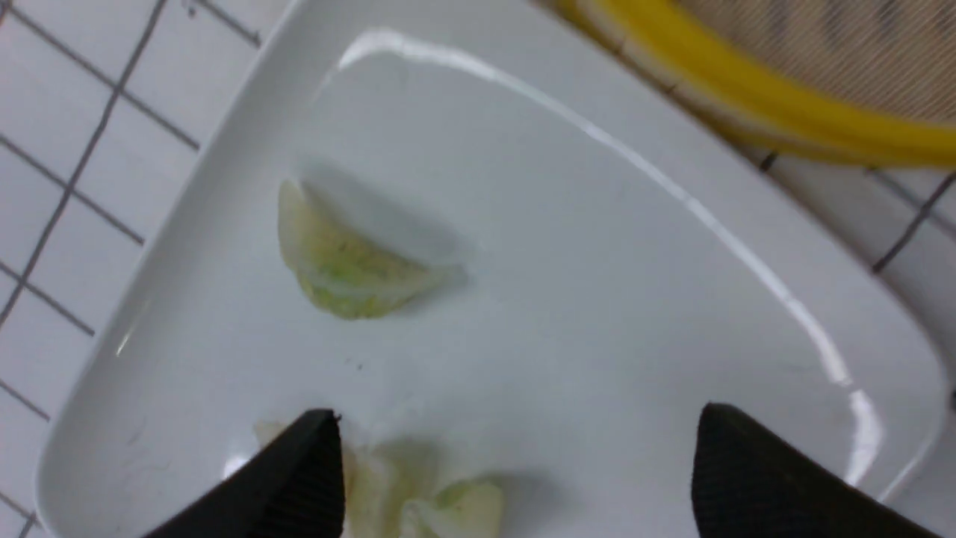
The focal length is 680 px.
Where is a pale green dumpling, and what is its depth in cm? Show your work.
Location: (360, 281)
Edges: (319, 308), (361, 236)
Apparent span = sqrt((361 - 319)**2 + (308 - 236)**2) = 83 px
Actual span ~ 2.9 cm
Distance = focal length * actual span / apparent span = 680 * 2.9 / 83 = 23.8 cm
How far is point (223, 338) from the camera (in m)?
0.246
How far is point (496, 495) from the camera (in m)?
0.249
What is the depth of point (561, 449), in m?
0.249
